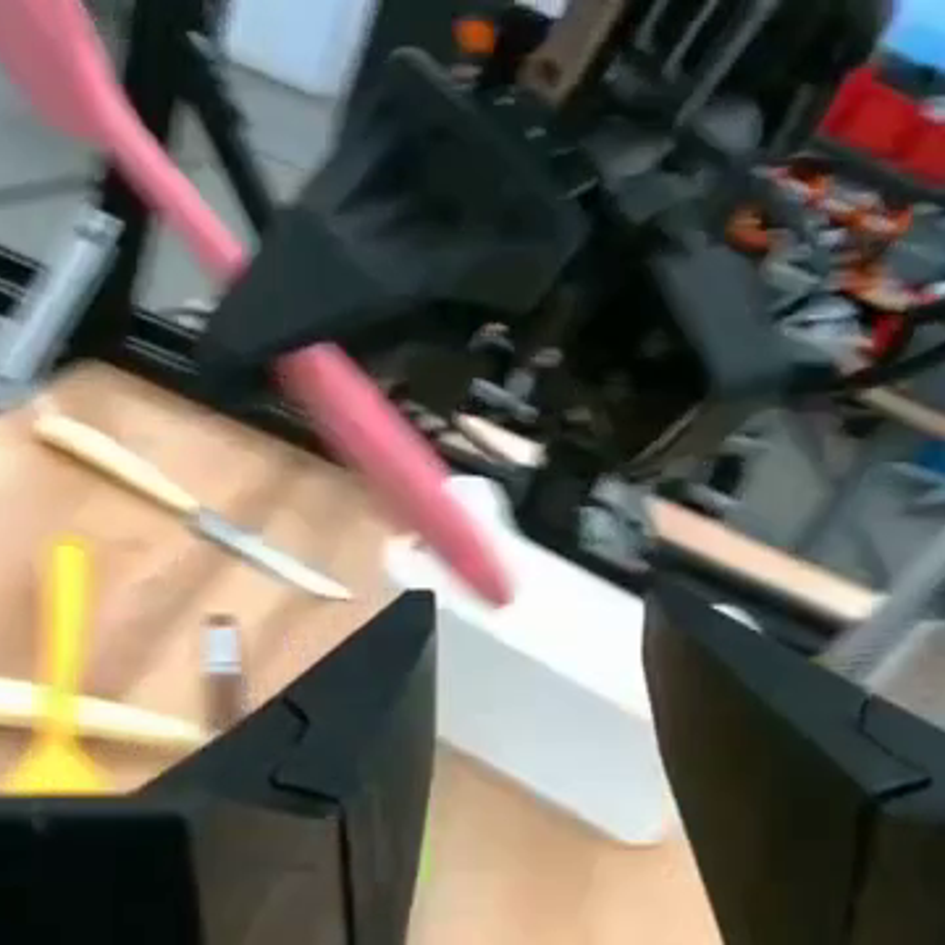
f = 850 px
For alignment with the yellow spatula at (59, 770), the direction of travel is left.
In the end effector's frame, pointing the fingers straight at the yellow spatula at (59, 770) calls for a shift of 16.0 cm left and 15.9 cm down.
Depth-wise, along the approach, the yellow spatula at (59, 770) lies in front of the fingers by 16.4 cm.
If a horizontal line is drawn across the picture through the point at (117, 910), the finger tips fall above it.
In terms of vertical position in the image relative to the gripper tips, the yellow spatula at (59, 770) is further down.
